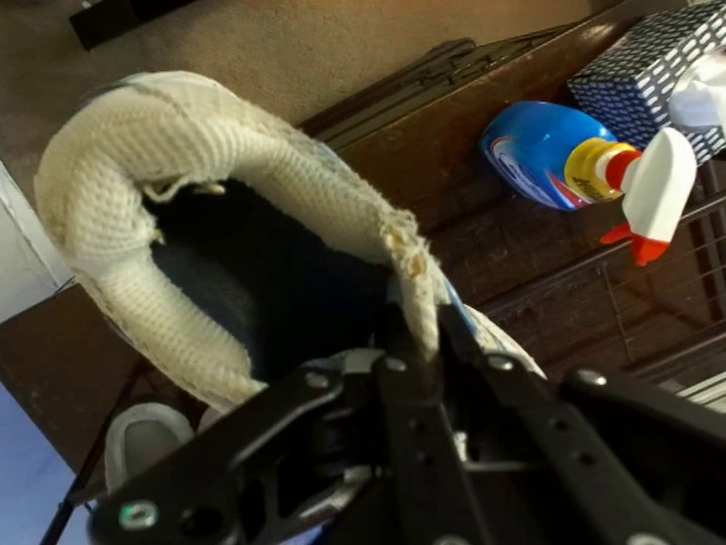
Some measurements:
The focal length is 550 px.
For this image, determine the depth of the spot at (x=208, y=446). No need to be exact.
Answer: 0.10 m
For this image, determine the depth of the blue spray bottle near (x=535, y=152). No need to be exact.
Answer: 0.55 m
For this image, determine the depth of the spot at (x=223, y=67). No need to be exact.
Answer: 1.30 m
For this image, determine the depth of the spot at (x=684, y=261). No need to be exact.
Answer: 0.74 m
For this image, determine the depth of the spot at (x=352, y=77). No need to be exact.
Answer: 1.36 m
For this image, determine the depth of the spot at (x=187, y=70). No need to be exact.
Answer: 1.29 m
